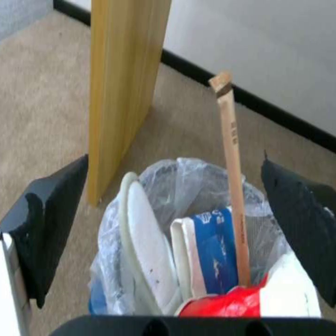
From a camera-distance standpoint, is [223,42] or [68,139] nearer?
[68,139]

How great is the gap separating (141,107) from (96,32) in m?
0.358

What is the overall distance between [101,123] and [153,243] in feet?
0.847

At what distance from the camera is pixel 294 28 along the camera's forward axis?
764mm

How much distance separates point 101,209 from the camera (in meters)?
0.549

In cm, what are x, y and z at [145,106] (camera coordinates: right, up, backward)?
(-7.4, 14.8, -72.4)

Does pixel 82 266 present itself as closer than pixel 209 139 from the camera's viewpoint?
Yes

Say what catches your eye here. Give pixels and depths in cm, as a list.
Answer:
- wooden stick [233, 163]: 23.1 cm
- white slipper [145, 252]: 21.3 cm
- blue-white paper cup [209, 252]: 26.5 cm

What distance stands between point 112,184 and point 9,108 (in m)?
0.358

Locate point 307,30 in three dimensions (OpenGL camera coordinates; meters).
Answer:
(0.454, 0.338, -0.757)

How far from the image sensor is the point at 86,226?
1.687ft

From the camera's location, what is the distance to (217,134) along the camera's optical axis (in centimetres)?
82.4

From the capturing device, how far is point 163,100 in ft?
2.797

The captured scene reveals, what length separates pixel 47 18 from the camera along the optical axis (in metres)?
0.966

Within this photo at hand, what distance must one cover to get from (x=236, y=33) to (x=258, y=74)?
0.463ft

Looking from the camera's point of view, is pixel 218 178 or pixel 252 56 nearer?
pixel 218 178

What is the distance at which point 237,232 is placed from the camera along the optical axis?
25.6cm

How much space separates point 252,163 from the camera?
0.777 metres
